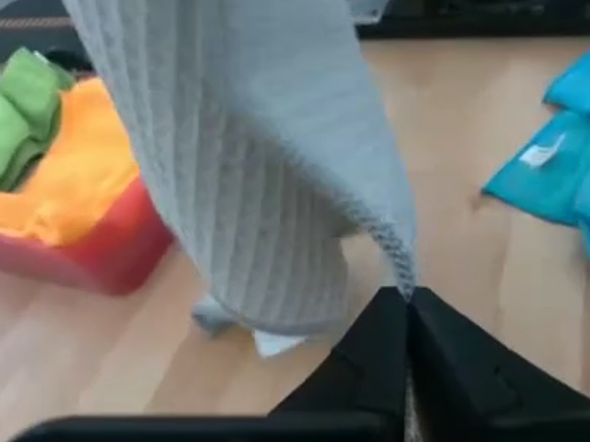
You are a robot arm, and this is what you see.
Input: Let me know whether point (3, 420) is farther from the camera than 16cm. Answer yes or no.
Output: Yes
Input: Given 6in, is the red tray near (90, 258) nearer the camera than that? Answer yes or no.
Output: No
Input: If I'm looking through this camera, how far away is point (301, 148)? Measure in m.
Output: Around 0.110m
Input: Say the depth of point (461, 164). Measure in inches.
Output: Around 14.6in
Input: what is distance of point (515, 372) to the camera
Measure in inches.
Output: Around 2.5in
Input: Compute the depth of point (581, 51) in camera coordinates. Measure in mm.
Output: Around 424mm
